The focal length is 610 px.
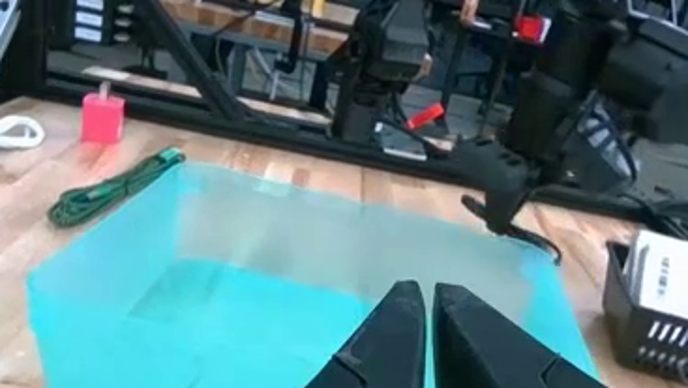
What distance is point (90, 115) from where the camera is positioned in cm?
58.7

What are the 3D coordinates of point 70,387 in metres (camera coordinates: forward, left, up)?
(0.273, 0.120, -0.085)

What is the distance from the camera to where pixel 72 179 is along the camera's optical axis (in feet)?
1.683

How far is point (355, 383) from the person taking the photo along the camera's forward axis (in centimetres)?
6.9

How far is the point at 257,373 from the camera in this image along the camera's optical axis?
0.252 m

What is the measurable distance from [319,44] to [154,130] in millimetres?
1030

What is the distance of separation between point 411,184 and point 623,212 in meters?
0.265

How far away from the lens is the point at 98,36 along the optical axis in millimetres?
1588

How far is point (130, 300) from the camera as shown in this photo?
36.2 cm

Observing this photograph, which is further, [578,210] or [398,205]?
[578,210]

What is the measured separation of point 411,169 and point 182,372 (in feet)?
1.546

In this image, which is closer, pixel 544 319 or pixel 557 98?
pixel 544 319

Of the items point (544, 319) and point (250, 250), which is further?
point (250, 250)

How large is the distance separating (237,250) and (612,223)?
1.523ft

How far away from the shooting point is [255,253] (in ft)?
1.413

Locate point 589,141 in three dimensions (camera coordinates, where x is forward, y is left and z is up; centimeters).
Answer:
(47.2, -19.4, 4.1)

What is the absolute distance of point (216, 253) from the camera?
1.421 feet

